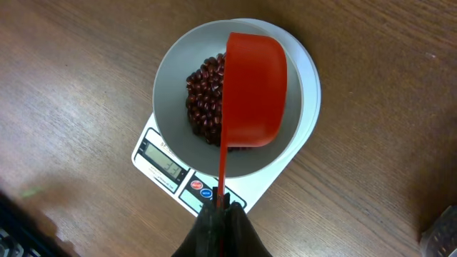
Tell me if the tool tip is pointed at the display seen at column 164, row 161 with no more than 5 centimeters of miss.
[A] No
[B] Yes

A

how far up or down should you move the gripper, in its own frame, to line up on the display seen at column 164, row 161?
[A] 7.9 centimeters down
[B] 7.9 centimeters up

A

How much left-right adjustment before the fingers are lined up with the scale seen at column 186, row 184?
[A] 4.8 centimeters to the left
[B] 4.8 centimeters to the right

A

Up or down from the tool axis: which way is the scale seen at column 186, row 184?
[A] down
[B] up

A

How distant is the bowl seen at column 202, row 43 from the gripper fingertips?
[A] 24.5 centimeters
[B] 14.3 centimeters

B

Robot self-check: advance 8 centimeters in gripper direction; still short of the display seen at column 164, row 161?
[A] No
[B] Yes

B

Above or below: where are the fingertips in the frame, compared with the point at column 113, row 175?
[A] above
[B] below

B

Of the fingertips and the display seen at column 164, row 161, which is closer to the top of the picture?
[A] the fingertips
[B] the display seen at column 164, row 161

B

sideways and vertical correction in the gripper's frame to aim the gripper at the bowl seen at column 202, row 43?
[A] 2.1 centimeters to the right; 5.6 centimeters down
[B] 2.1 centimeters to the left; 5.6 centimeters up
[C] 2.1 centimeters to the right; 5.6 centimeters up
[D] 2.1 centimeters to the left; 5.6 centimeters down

B

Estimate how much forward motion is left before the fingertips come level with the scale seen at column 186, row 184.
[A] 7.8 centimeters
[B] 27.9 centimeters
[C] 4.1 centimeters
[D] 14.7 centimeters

D

